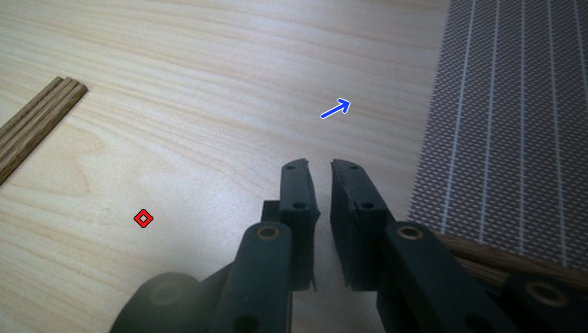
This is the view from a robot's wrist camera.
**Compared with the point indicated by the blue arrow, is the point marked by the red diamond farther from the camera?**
no

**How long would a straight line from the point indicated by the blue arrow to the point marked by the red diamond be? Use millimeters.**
102

